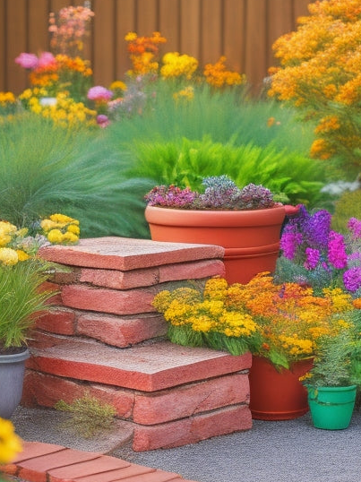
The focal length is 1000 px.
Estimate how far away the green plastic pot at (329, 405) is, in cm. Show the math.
Opposite edges: (307, 401), (355, 401)
Real size ≈ 18.8 cm
Size in the image = 355 − 307 = 48 px
Depth = focal length × real size ÷ size in the image = 1000 × 18.8 ÷ 48 = 391.7 cm
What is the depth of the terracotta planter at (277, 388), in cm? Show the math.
Opposite edges: (263, 357), (263, 420)
Real size ≈ 25.8 cm
Size in the image = 420 − 357 = 63 px
Depth = focal length × real size ÷ size in the image = 1000 × 25.8 ÷ 63 = 409.5 cm
